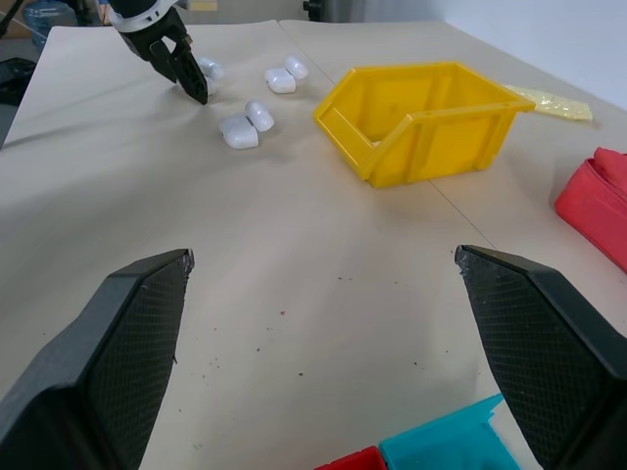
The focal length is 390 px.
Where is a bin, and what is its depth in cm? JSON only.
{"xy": [421, 117], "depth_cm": 33.7}
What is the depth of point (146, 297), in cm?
7.4
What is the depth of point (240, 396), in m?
0.224
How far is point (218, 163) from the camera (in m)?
0.402
